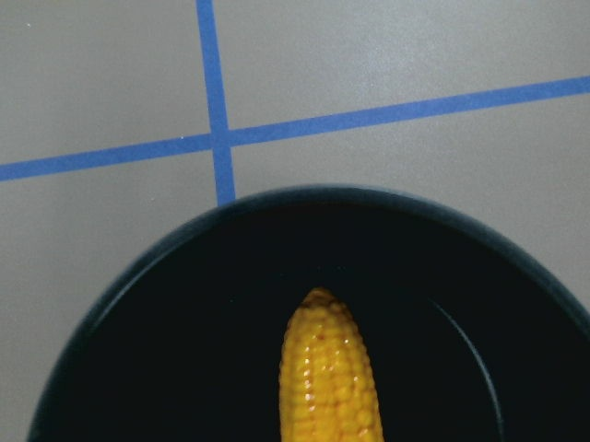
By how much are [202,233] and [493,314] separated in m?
0.13

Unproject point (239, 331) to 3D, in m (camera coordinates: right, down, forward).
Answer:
(-0.026, 0.052, 0.195)

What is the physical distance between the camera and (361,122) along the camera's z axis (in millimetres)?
231

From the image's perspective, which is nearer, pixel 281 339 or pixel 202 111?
pixel 281 339

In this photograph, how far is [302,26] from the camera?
0.817 ft

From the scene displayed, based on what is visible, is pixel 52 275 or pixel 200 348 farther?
pixel 52 275

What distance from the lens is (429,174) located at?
0.726 ft

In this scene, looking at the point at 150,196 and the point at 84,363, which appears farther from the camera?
the point at 150,196

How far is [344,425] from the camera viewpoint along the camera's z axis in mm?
142

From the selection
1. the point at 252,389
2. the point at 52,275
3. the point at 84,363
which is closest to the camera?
the point at 84,363

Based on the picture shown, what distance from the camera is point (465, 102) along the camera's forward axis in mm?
231

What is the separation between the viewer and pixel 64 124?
0.790ft

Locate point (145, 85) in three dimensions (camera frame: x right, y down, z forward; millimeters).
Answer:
(-86, -77, 245)

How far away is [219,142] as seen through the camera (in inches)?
9.17

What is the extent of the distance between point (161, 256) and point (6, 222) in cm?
14.3

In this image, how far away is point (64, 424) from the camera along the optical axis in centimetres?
13.6

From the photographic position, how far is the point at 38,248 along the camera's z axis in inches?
8.77

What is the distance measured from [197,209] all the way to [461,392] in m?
0.15

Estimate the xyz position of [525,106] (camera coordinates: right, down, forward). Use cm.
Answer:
(12.4, -6.1, 22.8)

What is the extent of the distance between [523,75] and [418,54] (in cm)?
5.7

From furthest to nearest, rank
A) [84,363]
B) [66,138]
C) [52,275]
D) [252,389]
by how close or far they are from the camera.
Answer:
[66,138]
[52,275]
[252,389]
[84,363]

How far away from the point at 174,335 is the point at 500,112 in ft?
0.66

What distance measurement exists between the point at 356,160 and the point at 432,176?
4.0 centimetres
